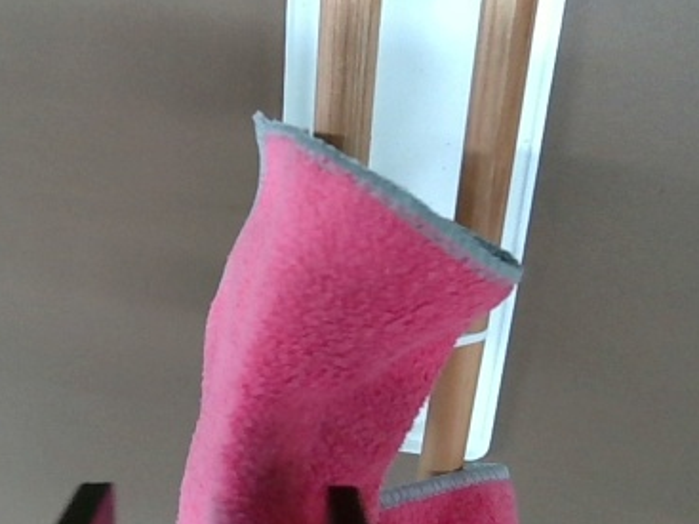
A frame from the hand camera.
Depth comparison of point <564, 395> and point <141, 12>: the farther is point <564, 395>.
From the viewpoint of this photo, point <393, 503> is 9.7 inches away.
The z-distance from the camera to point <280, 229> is 6.1 inches.
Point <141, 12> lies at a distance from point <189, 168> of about 2.8 inches.
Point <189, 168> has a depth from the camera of 13.0 inches.
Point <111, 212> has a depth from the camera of 13.5 inches.
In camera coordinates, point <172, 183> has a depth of 13.1 inches.
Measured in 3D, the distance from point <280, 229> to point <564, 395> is 9.6 inches.
